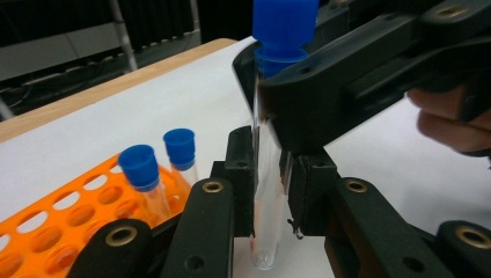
Tip to tip, the blue cap located at <180, 137> measures about 22 mm.
When the orange rack located at <46, 234> and the blue cap located at <180, 137> are compared by distance to the camera, the closer is the blue cap.
The span of the blue cap located at <180, 137> from edge to edge is 14 mm.
The straight-line distance between the orange rack located at <46, 234> and the blue cap located at <180, 137> is 121 mm.
